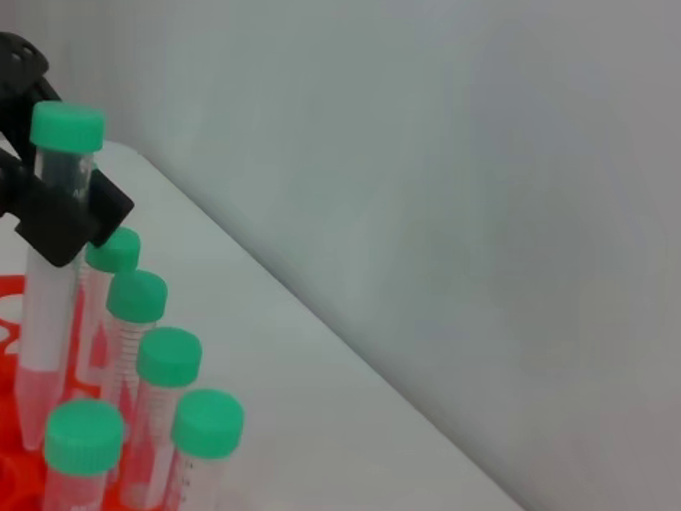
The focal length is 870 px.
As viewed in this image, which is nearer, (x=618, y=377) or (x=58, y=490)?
(x=58, y=490)

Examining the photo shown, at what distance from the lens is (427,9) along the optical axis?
1.543 feet

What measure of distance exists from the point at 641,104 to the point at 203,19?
37.3 centimetres

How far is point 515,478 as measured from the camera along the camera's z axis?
454 millimetres

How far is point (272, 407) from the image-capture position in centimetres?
46.0

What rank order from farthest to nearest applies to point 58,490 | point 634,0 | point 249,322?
point 249,322 → point 634,0 → point 58,490

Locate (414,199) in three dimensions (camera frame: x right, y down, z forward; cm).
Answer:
(4.2, -3.2, 49.2)

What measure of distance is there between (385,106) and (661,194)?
0.181 metres

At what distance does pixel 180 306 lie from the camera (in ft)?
1.731

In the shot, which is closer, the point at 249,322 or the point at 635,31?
the point at 635,31

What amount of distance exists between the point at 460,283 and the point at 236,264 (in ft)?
0.603

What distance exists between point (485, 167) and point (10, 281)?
0.786ft

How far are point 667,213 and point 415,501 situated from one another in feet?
0.577

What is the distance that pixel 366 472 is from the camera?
43.2cm

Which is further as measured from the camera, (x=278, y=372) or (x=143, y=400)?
(x=278, y=372)

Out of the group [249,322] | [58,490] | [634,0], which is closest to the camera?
[58,490]

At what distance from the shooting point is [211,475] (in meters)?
0.265

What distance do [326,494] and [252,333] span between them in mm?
134

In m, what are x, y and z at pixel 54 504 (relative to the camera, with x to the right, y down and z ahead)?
(-0.079, 0.068, 0.245)

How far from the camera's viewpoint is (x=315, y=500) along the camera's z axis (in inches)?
15.99

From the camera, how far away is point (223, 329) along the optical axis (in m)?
0.517

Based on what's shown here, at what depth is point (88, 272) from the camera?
1.136ft

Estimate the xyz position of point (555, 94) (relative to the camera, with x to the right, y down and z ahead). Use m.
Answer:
(0.101, -0.075, 0.410)
